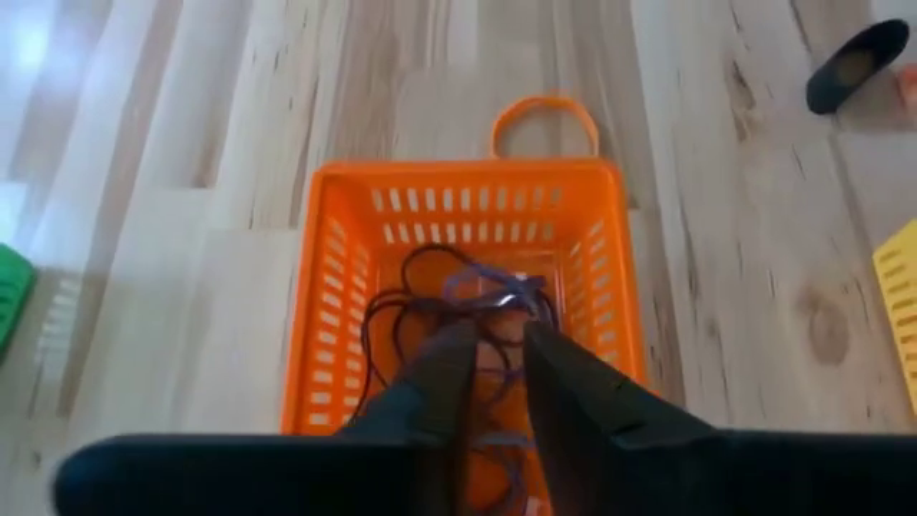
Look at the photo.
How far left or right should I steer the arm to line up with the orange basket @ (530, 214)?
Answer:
right: 0.7 inches
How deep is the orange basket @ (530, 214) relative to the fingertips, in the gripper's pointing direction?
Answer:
about 3.6 inches
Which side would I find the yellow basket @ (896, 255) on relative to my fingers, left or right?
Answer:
right
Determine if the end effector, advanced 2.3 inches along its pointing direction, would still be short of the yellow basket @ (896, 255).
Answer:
yes
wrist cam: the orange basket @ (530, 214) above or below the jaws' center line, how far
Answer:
up: 0.3 inches
